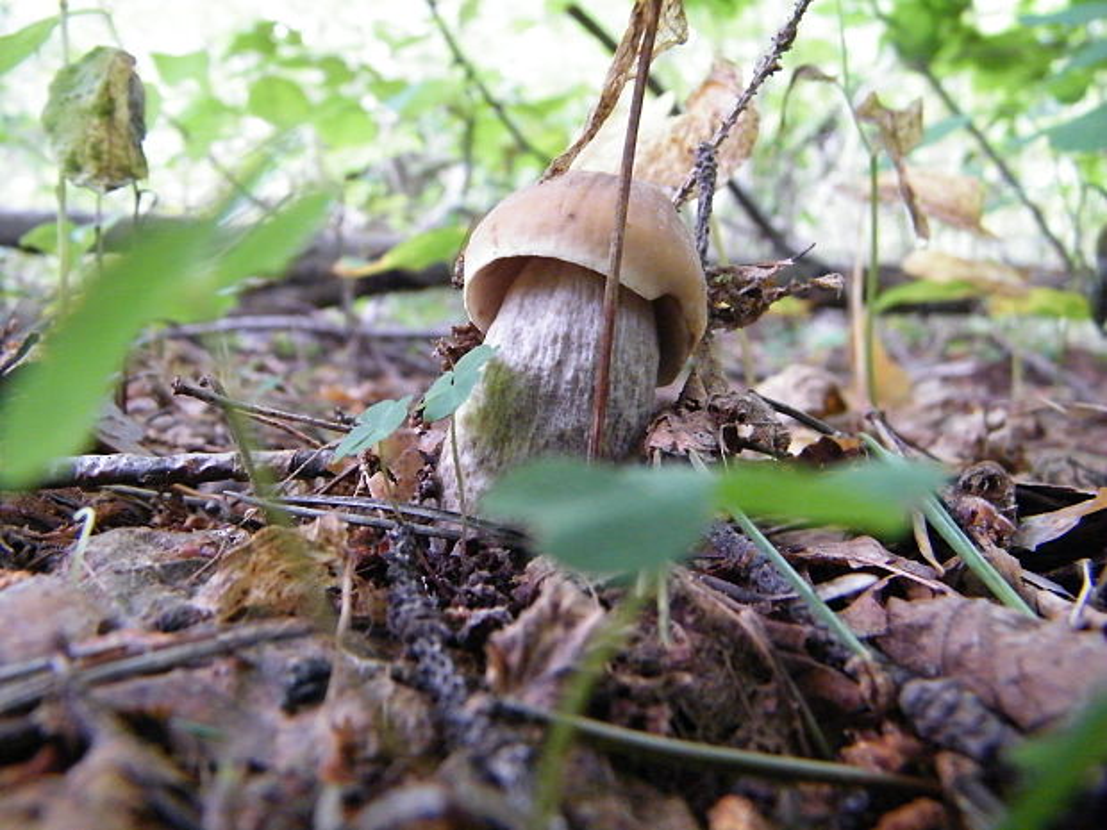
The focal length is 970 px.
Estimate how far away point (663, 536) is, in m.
0.139
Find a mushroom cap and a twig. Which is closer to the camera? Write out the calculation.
Mushroom cap: pixel (588, 245), depth ≈ 25.2 cm
Twig: pixel (722, 754), depth ≈ 16.9 cm
Compare the depths: 16.9 < 25.2
Answer: twig
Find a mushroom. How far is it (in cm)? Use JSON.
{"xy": [565, 322], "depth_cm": 27.1}
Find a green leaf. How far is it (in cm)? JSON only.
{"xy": [606, 513], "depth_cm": 14.0}
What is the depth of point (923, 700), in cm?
18.2
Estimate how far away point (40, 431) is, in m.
0.140
